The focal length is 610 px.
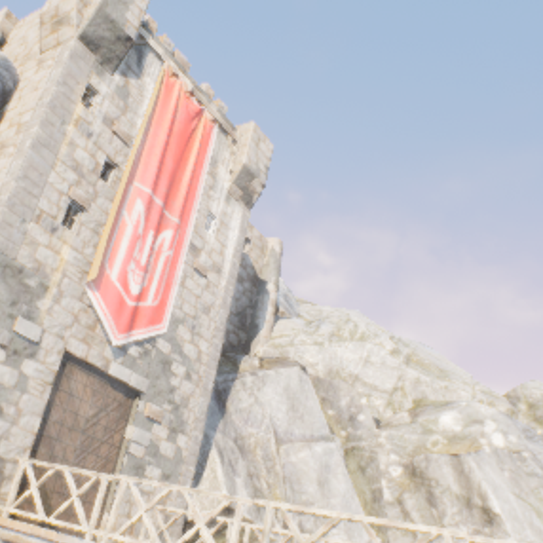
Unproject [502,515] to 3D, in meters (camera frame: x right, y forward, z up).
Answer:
(7.89, 23.21, -8.55)

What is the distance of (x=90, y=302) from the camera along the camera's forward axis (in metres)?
15.2

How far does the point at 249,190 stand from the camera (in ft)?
72.0

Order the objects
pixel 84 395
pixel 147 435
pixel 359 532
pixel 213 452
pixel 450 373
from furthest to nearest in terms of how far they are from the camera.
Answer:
pixel 450 373
pixel 359 532
pixel 213 452
pixel 147 435
pixel 84 395

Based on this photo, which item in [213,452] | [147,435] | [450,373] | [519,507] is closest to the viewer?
[147,435]

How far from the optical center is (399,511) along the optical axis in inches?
949

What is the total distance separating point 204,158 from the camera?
20014 millimetres

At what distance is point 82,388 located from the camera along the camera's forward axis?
49.3ft

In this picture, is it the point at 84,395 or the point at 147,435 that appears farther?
the point at 147,435

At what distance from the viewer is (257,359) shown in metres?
25.1

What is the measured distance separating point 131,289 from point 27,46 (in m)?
8.14

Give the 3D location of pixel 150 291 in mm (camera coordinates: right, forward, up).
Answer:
(-3521, 17131, -557)

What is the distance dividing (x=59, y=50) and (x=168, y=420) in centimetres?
1085

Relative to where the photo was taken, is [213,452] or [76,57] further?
[213,452]

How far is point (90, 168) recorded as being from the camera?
1563 centimetres

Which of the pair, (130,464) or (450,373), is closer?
(130,464)

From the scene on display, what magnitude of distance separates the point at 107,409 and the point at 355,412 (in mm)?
13869

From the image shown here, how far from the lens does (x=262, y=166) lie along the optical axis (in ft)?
73.7

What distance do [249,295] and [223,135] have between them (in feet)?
27.7

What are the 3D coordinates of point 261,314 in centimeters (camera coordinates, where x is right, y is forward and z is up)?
(-62, 2729, -186)

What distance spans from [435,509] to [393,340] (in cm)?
979

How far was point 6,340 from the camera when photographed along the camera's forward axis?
42.5 feet

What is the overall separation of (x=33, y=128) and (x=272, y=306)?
15.5m
